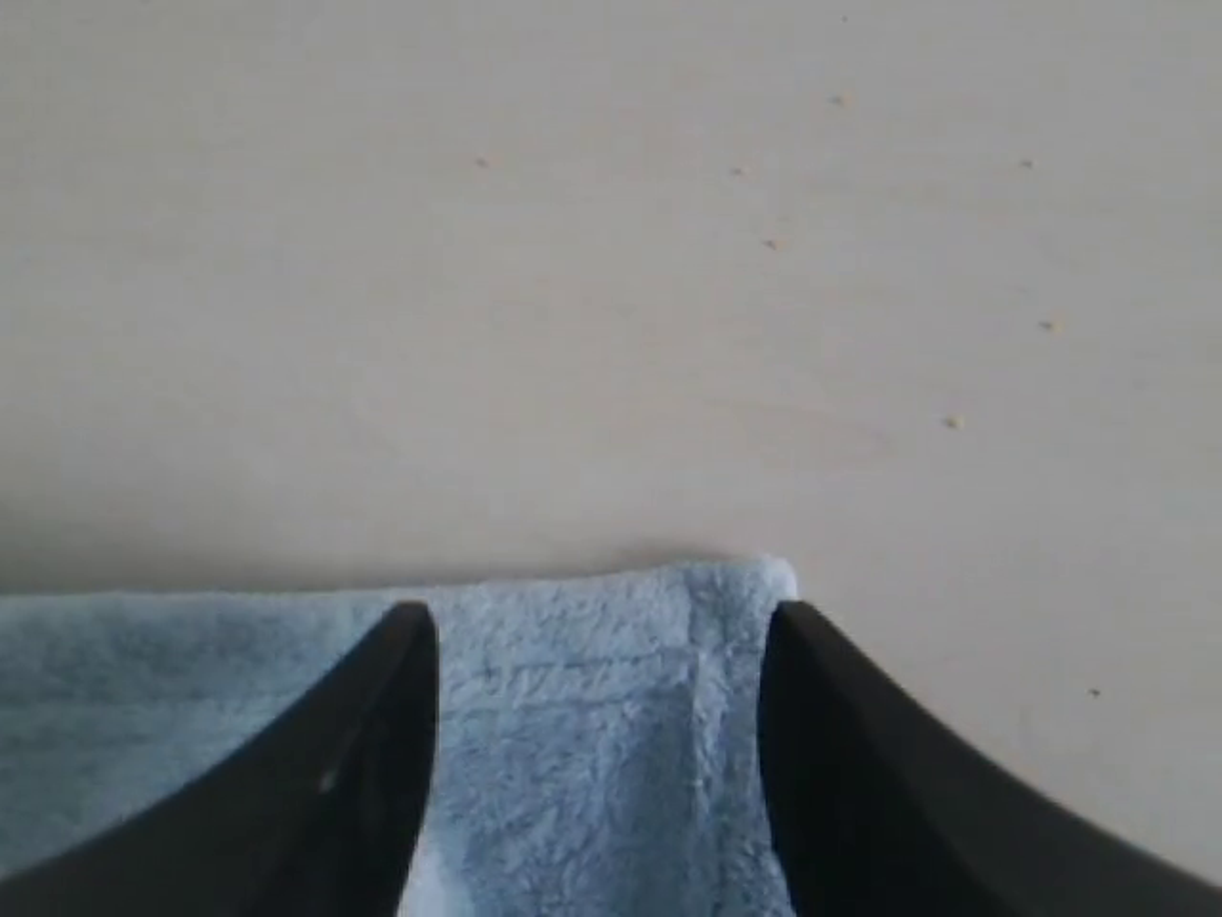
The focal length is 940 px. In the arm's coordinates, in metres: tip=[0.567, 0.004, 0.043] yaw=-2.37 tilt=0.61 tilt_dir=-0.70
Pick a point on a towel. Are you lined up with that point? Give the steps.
Towel: at (596, 778)
Going straight down, the gripper lands at: (615, 665)
Offset right in the image ~ -0.003 m
Offset up in the image ~ -0.018 m
Image right, in the arm's axes = (cos(yaw), sin(yaw)) = (cos(-2.37), sin(-2.37)) = (-0.717, -0.697)
Image up, in the arm's axes = (-sin(yaw), cos(yaw)) = (0.697, -0.717)
Move = offset right * image right + offset up * image up = -0.003 * (-0.717, -0.697) + (-0.018) * (0.697, -0.717) = (-0.010, 0.015) m
Target = tip + move = (0.567, 0.004) + (-0.010, 0.015) = (0.557, 0.019) m
Distance to move = sqrt((-0.010)**2 + 0.015**2) = 0.018 m
Lined up (within 0.02 m)? 0.018 < 0.02, so yes
